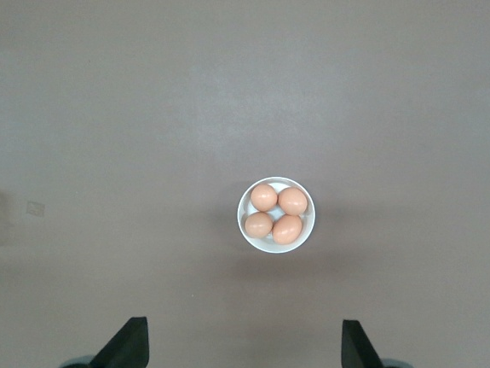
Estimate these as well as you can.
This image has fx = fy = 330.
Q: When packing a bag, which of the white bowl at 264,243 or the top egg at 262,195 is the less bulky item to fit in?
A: the top egg
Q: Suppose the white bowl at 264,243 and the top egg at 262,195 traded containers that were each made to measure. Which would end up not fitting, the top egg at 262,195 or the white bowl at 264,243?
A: the white bowl
